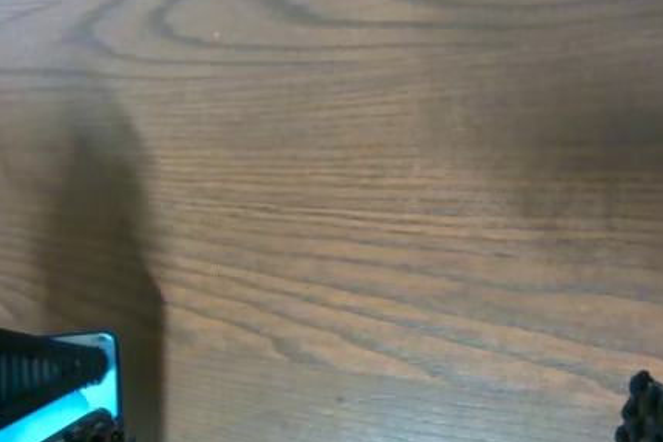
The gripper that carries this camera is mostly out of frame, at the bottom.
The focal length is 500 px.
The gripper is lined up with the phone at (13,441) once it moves 199 mm left and 147 mm down.
